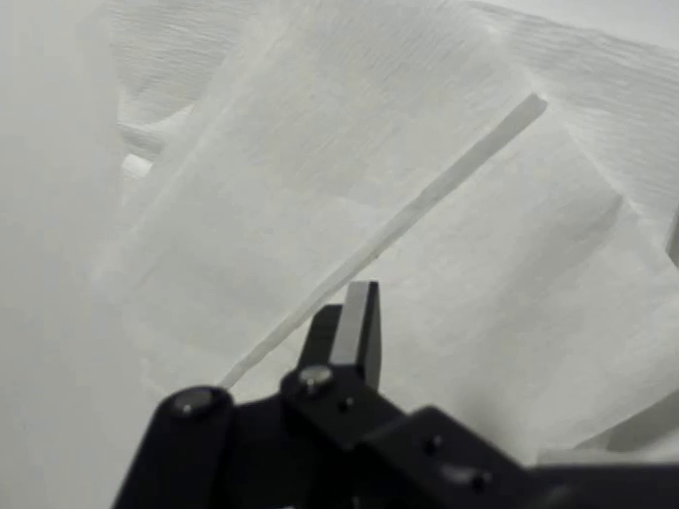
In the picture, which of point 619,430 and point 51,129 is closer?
point 619,430

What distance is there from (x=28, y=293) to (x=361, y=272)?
20.8cm

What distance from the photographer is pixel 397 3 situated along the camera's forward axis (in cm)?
19.6

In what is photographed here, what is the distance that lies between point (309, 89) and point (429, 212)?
58 mm

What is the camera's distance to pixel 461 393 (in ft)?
0.72

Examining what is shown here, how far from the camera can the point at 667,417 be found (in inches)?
7.24

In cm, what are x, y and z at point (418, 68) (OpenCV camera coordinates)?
(2.4, -5.6, 19.8)

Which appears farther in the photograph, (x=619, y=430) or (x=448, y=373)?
(x=448, y=373)

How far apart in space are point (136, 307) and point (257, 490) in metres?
0.21

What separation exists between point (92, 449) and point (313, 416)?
0.29 m

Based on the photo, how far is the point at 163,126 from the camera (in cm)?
26.9

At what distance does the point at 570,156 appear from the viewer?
0.18 metres

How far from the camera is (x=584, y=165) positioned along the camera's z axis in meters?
0.18

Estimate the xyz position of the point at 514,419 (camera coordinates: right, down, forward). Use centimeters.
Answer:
(5.6, 5.2, 21.0)

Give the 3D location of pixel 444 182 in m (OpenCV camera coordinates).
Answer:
(0.033, -0.022, 0.204)

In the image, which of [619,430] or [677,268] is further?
[619,430]

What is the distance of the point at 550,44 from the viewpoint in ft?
0.57

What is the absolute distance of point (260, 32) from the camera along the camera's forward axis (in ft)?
0.75

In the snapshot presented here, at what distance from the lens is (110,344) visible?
332 millimetres

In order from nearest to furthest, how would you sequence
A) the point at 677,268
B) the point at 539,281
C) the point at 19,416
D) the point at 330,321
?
the point at 330,321
the point at 677,268
the point at 539,281
the point at 19,416

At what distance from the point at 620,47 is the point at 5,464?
411 millimetres

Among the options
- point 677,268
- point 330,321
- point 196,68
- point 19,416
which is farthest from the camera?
point 19,416

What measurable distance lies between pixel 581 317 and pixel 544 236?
2.5 centimetres
